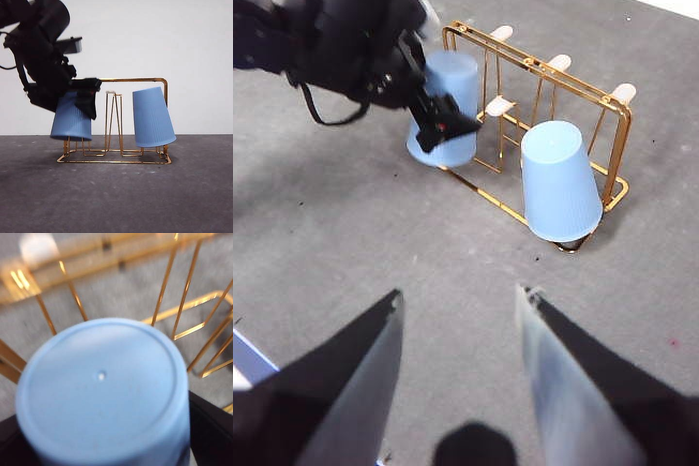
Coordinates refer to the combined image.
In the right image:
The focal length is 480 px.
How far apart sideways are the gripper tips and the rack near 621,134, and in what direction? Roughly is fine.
Right 6in

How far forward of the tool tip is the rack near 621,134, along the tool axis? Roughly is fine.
13in

